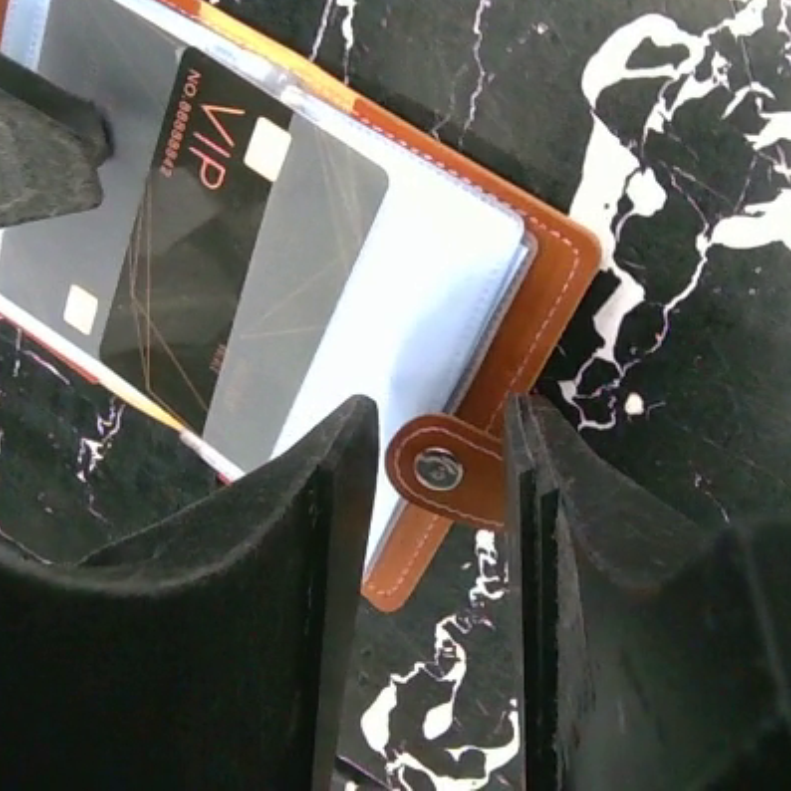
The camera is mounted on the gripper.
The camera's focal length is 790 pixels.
the card holder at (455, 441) observed depth: 153 millimetres
the card holder lateral displacement from the gripper axis: Right by 3 millimetres
